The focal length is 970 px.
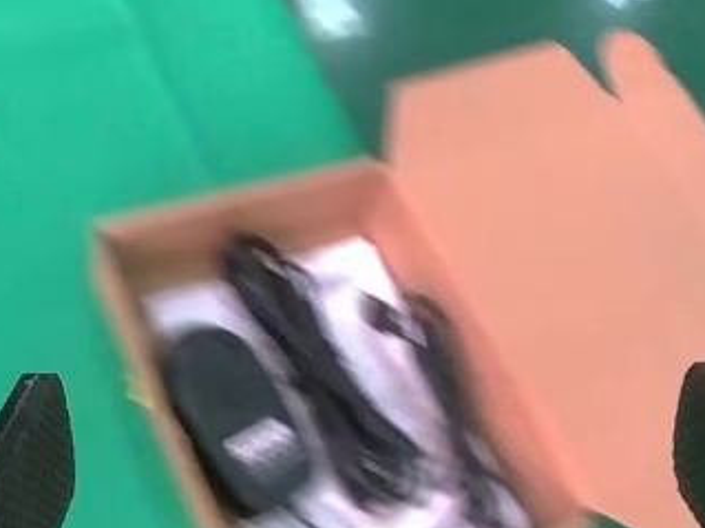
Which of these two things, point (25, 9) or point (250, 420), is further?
point (25, 9)

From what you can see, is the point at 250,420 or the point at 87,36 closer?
the point at 250,420

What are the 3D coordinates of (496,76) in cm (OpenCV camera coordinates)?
(9.2, -12.0, 63.8)

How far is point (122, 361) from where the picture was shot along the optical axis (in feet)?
1.71

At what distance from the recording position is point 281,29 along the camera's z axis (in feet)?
2.30

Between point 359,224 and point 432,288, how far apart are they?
0.234 ft

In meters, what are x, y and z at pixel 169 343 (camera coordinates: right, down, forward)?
(-0.096, 0.042, 0.499)

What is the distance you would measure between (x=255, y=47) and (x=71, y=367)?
281 mm

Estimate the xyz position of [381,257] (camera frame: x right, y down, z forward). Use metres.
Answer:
(0.017, -0.003, 0.599)

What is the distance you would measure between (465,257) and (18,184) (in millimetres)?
264

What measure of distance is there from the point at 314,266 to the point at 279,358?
72 millimetres

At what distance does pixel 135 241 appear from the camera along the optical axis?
52.0 cm

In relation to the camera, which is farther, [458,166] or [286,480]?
[458,166]

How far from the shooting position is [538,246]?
0.57m

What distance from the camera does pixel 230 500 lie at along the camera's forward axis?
0.48 metres

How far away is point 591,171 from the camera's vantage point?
0.62 meters

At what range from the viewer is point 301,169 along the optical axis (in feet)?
2.08

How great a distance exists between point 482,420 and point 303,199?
164 mm

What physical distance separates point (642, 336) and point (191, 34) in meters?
0.36

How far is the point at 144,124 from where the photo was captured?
61.7 centimetres

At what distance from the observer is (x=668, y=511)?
0.50m
